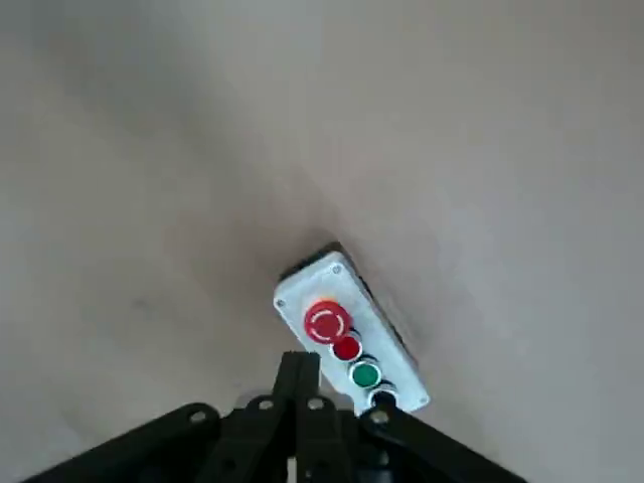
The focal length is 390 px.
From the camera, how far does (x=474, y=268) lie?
0.399 metres

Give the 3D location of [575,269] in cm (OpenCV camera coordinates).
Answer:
(25.9, 2.3, 39.8)

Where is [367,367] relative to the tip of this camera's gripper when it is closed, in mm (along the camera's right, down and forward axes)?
(48, 58, 196)

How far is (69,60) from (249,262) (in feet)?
0.787

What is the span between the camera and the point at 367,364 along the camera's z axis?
0.351m

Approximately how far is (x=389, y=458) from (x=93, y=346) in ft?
1.410

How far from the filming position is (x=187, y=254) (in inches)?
15.57

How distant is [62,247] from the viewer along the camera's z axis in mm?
393

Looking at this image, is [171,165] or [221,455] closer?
[221,455]

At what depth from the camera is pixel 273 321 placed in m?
0.417

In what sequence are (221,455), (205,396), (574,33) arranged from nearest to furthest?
(221,455)
(574,33)
(205,396)

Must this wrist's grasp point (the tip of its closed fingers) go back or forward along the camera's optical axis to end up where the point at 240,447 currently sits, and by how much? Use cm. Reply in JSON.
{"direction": "back", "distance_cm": 7.1}

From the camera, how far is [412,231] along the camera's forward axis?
0.388 meters

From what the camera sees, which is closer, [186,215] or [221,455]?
[221,455]

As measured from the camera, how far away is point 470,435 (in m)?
0.462

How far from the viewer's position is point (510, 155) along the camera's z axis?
1.196ft

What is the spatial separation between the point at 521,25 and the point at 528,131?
0.293ft

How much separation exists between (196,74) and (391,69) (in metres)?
0.173

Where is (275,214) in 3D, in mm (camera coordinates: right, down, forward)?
(-47, -32, 383)

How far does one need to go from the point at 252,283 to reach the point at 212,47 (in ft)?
0.731

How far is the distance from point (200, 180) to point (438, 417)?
0.373 meters

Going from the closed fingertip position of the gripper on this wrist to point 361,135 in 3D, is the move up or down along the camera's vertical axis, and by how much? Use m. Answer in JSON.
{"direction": "up", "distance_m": 0.154}

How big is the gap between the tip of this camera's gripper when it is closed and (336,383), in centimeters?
22.0

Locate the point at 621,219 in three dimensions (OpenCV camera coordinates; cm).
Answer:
(29.4, -2.7, 38.2)

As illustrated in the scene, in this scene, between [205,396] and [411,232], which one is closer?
[411,232]

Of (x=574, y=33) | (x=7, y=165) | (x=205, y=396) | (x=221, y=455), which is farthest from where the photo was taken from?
(x=205, y=396)

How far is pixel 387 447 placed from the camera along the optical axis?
97mm
